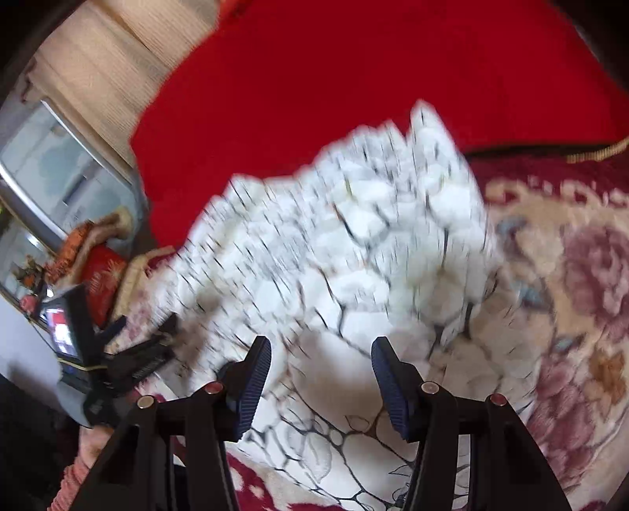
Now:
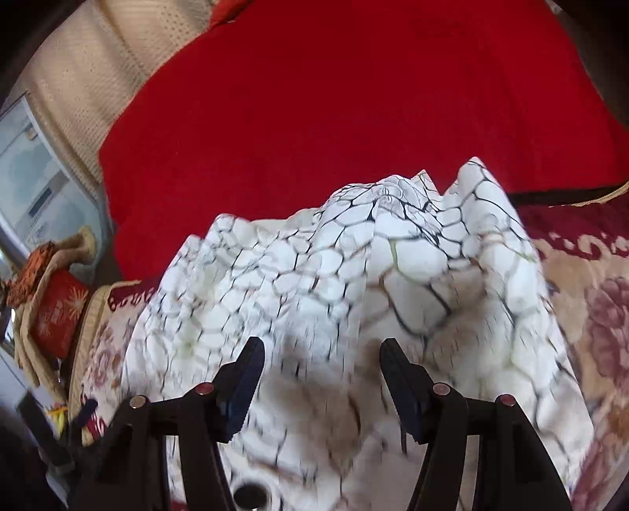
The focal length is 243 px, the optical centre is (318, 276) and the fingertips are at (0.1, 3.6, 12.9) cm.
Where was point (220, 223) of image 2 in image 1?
[236, 185]
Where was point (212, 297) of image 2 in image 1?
[229, 244]
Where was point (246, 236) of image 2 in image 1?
[258, 193]
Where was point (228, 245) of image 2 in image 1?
[241, 201]
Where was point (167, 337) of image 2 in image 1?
[194, 287]
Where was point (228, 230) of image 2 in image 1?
[241, 189]
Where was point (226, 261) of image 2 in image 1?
[242, 215]
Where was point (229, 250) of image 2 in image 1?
[242, 205]
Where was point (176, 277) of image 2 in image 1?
[202, 230]
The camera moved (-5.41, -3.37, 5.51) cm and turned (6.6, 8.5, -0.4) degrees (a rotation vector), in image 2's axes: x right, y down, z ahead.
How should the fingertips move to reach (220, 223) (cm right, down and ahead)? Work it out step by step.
Match in image 1: (236, 185)
Lens distortion: too large to triangulate
Estimated depth: about 27.2 cm
Right of the camera: about -11.8 cm
Down from the camera: about -6.5 cm
From the fingertips = (right, down, depth) - fingertips = (-11.8, -6.5, 27.2) - (0.1, 3.6, 12.9) = (-11.9, -10.1, 14.3) cm
Between the fingers? no
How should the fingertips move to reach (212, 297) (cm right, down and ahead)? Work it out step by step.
Match in image 1: (229, 244)
Lens distortion: too large to triangulate
Estimated depth: about 24.9 cm
Right of the camera: about -11.7 cm
Down from the camera: about 2.3 cm
From the fingertips = (right, down, depth) - fingertips = (-11.7, 2.3, 24.9) - (0.1, 3.6, 12.9) = (-11.8, -1.3, 12.0) cm
Between the fingers? no
